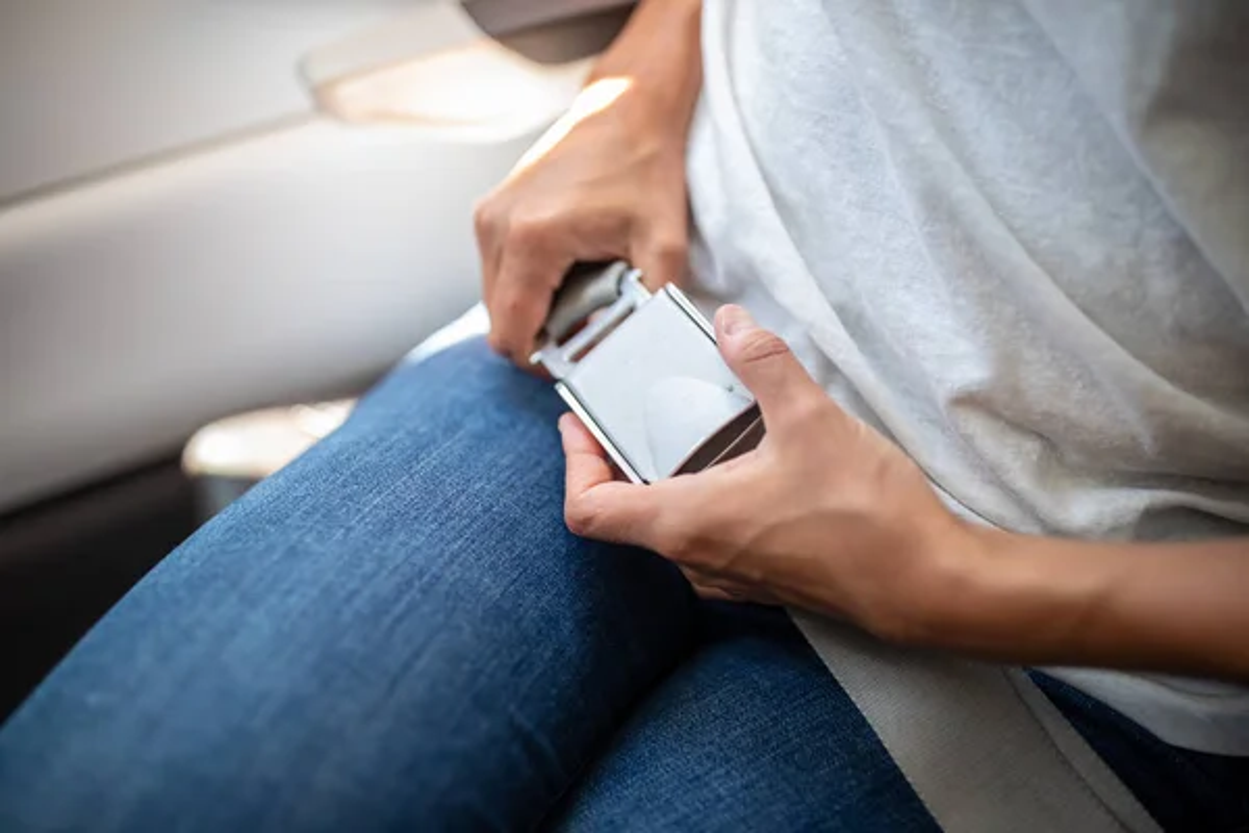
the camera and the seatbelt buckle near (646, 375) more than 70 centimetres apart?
nope
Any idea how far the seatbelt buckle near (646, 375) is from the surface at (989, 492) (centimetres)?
11.2
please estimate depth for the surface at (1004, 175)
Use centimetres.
48.1
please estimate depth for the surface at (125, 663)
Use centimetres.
49.1
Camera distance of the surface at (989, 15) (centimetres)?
47.6
